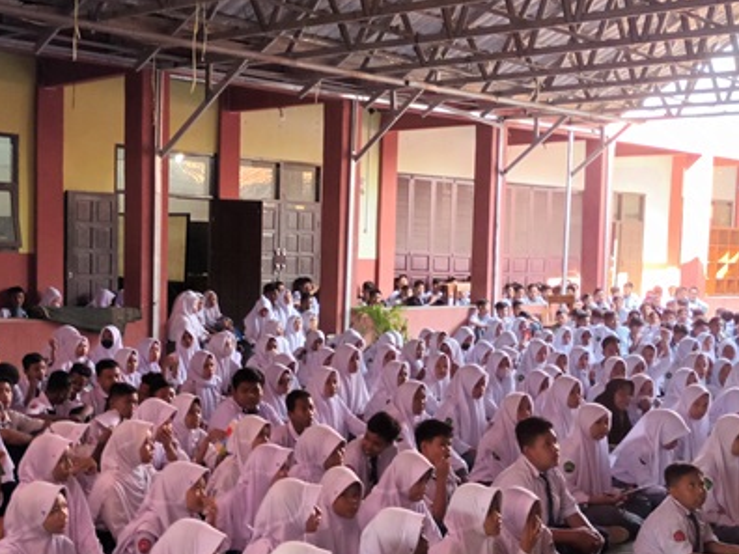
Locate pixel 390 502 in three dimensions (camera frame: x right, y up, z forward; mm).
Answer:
(113, -1198, 5501)

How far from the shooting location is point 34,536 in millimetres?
4710

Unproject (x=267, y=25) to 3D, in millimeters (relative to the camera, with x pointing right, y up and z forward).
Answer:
(-1151, 2841, 11916)

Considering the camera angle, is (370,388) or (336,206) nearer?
(370,388)

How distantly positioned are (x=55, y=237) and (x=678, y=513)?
35.6ft

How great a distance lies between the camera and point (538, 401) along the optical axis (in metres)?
8.90

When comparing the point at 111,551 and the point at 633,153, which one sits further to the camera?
the point at 633,153

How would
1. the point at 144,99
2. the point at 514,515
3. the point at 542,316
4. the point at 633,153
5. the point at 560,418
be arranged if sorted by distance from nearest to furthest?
the point at 514,515, the point at 560,418, the point at 144,99, the point at 542,316, the point at 633,153

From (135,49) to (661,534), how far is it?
959 cm

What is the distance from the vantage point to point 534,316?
19123 millimetres

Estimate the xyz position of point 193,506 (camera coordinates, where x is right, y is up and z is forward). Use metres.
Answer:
(-0.88, -1.15, 5.20)

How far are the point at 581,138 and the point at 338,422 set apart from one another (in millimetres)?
14445

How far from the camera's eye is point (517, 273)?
23.3 metres

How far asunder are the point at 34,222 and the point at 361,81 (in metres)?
5.21

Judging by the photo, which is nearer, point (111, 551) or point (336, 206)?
point (111, 551)

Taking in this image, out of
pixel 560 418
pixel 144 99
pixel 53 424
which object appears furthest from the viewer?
pixel 144 99

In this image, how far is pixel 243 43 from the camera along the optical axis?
1299 cm

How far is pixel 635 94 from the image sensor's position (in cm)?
1786

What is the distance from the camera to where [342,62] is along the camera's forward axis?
46.9 feet

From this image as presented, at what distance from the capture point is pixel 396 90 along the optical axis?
16065mm

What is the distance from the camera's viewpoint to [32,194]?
1451 centimetres

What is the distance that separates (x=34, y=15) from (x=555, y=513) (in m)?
7.03

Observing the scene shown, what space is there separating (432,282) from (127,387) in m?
14.0
